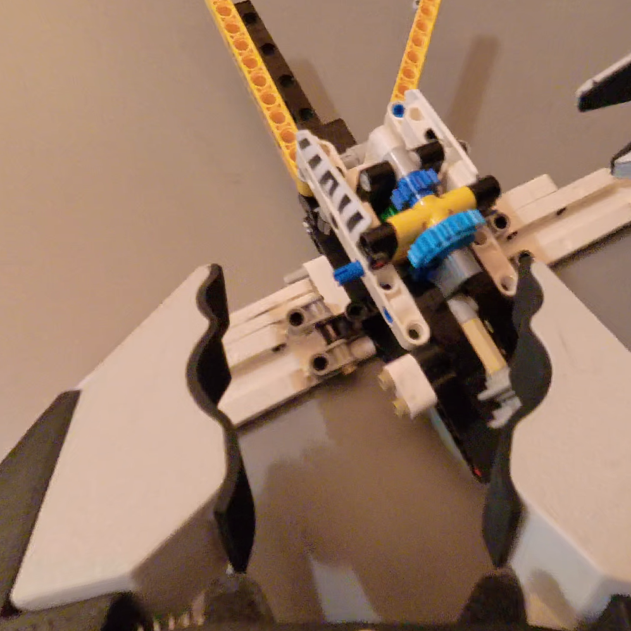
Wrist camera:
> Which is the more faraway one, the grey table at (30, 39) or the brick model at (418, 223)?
The grey table lies farther out.
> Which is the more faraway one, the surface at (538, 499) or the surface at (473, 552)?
The surface at (473, 552) lies farther out.
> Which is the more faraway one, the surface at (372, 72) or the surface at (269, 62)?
The surface at (372, 72) lies farther out.
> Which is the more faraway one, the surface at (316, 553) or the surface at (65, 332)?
The surface at (65, 332) lies farther out.
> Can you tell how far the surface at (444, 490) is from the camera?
It's about 156 mm away.
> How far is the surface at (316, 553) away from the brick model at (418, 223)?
They're about 100 mm apart.
